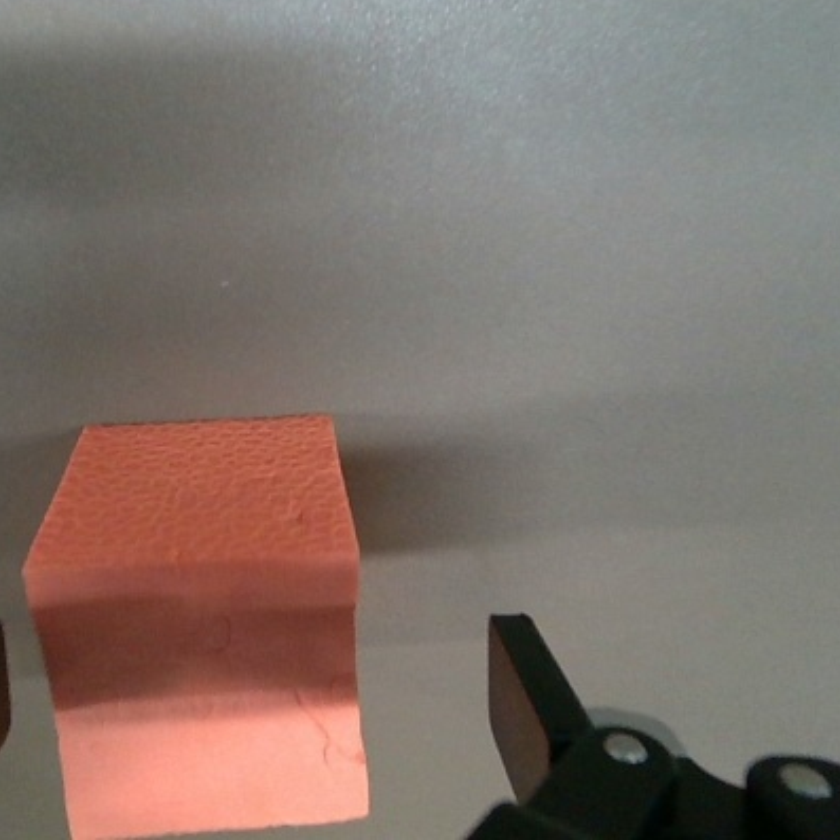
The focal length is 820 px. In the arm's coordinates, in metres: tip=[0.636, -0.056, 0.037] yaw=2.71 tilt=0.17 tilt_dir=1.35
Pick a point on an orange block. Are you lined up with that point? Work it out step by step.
Orange block: pixel (197, 629)
Spot straight below the gripper: (249, 633)
Error right in the image ≈ -0.008 m
Error up in the image ≈ 0.013 m
Image right, in the arm's axes = (cos(yaw), sin(yaw)) = (cos(2.71), sin(2.71)) = (-0.908, 0.418)
Image up, in the arm's axes = (-sin(yaw), cos(yaw)) = (-0.418, -0.908)
Move = error right × image right + error up × image up = -0.008 × (-0.908, 0.418) + 0.013 × (-0.418, -0.908) = (0.002, -0.015) m
Goal = tip + move = (0.636, -0.056) + (0.002, -0.015) = (0.638, -0.071) m
Distance to move = √(0.002² + (-0.015)²) = 0.015 m
Lined up (within 0.02 m)? 0.015 < 0.02, so yes
